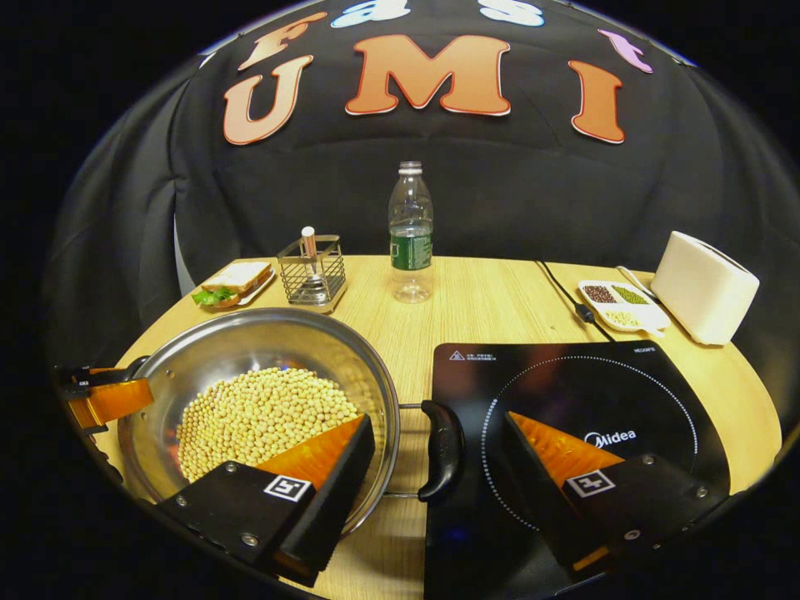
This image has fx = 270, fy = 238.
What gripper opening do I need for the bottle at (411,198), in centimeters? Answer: 5.9 cm.
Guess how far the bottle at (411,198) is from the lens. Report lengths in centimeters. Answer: 32.9 cm.
